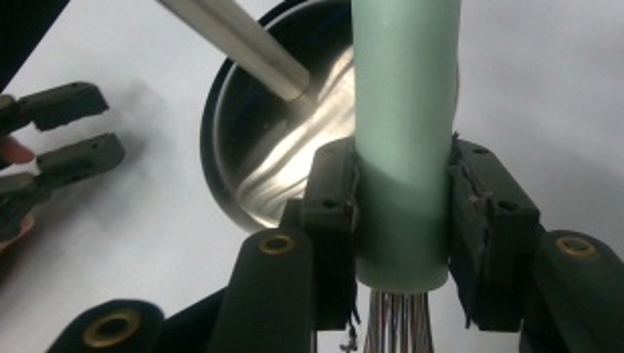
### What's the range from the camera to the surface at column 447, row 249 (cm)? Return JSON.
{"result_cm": 9.5}

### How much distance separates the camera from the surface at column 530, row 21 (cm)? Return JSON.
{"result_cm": 18.0}

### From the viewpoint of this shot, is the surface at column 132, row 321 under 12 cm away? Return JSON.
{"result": true}

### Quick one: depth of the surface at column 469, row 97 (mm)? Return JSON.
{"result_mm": 185}

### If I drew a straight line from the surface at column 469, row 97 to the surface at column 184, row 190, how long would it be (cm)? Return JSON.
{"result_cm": 16.2}

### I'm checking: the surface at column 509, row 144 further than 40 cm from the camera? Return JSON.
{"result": false}

